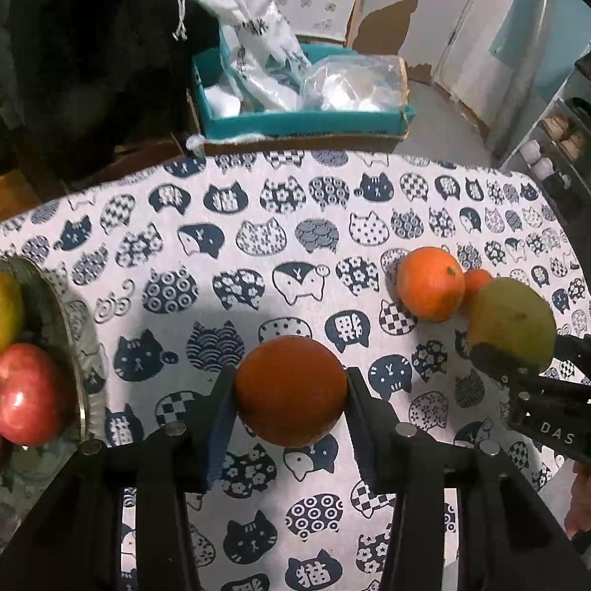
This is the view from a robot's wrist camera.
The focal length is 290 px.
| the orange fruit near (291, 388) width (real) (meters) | 0.041 |
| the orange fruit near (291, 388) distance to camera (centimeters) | 9.3 |
